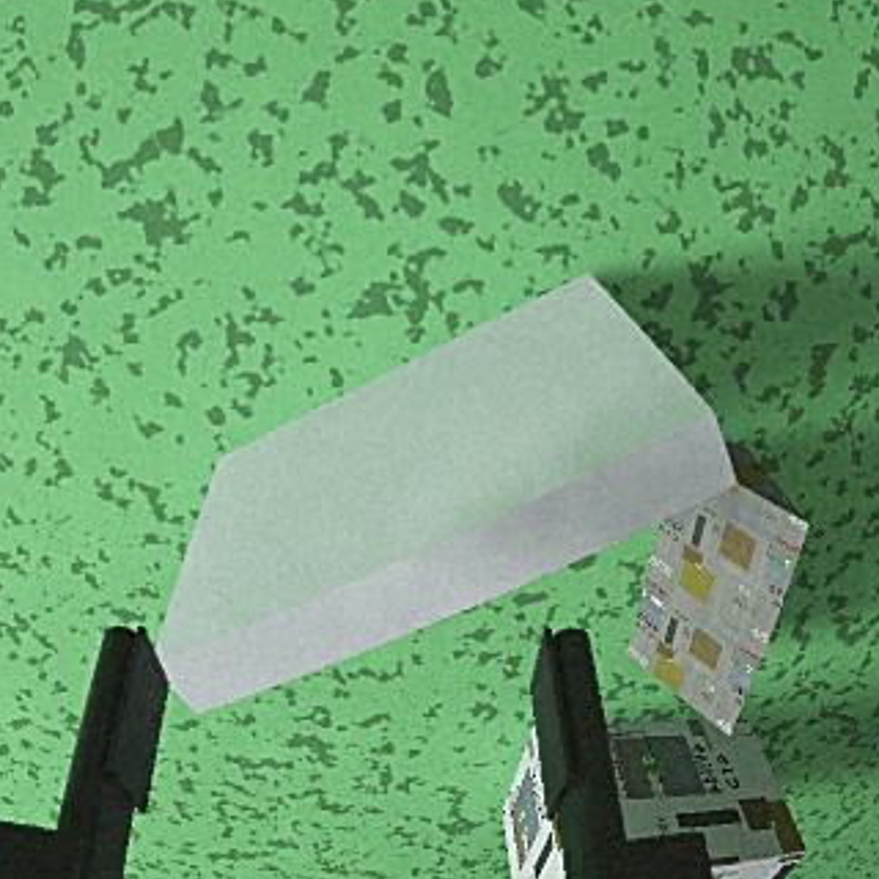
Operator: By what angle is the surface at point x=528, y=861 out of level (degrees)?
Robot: 90
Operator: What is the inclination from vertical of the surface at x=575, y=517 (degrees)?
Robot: 90
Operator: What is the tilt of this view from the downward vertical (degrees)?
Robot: 28
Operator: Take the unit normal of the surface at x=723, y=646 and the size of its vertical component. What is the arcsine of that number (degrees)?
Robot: 30
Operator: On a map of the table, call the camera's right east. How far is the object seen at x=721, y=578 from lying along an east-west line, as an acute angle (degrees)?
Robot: 88
